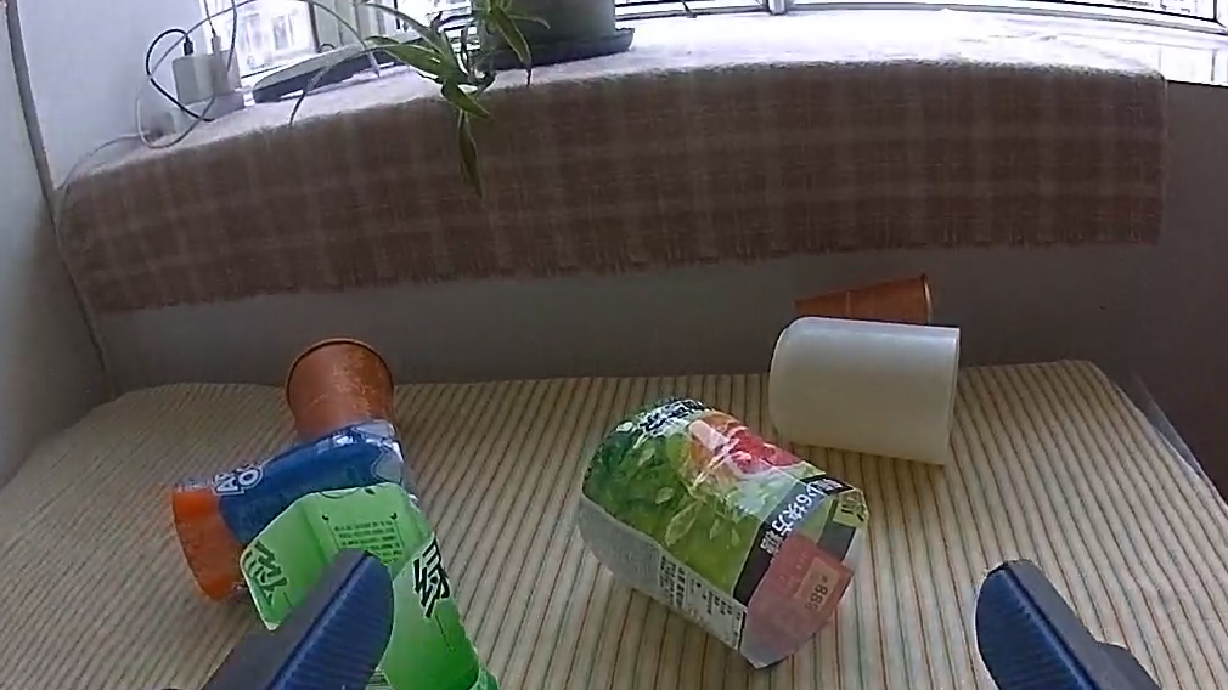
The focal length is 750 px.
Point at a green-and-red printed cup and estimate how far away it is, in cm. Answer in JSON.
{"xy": [722, 532], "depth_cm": 26.1}
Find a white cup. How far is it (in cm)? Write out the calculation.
Location: (865, 389)
Endpoints: (769, 376), (955, 397)
Size in the image = sqrt((955 - 769)^2 + (397 - 376)^2) = 187 px
Real size: about 9.8 cm
Depth = focal length * real size / size in the image = 750 * 9.8 / 187 = 39.3 cm
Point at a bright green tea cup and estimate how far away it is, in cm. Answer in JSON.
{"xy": [406, 666], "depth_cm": 19.2}
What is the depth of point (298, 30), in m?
1.054
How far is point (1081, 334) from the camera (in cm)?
51.3
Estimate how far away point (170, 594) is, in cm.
32.7
